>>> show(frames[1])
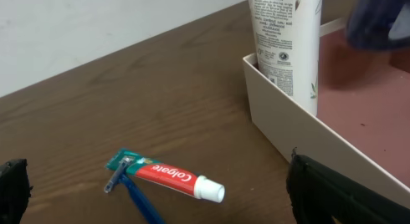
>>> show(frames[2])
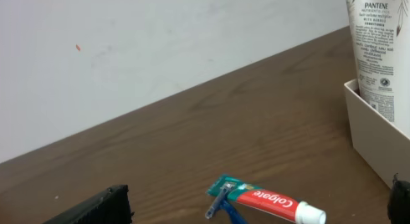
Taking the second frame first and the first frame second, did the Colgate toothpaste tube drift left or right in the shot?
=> Left.
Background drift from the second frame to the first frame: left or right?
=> Left.
